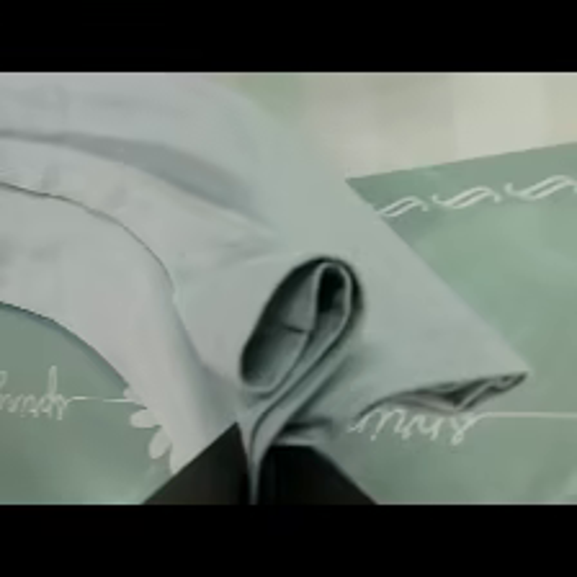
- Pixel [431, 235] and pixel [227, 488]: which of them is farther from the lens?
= pixel [431, 235]
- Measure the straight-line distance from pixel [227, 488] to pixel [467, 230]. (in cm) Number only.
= 22.2
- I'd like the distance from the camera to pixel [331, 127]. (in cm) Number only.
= 32.8
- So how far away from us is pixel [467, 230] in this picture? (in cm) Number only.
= 30.7
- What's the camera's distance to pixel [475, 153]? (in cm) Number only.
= 29.8
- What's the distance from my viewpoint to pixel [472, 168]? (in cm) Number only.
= 30.0
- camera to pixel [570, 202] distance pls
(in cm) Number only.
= 28.3
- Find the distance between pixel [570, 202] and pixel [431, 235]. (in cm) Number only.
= 6.6
